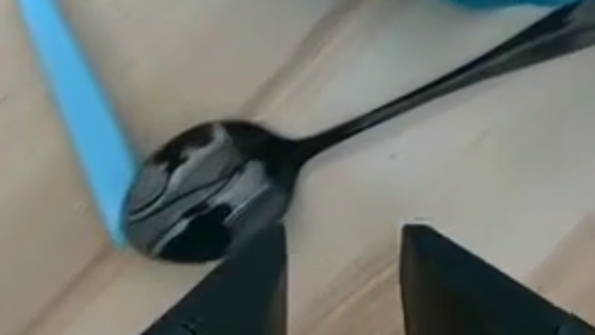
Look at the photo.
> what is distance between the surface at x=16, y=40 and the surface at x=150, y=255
7.8 centimeters
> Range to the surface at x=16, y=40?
20.8 centimeters
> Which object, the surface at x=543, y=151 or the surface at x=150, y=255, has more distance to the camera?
the surface at x=543, y=151
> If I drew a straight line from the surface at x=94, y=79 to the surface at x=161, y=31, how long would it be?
2.5 centimeters
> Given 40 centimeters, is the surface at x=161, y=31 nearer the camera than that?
yes
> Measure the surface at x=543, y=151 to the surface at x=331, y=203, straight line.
7.0 centimeters
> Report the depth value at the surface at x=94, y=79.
20.4 centimeters
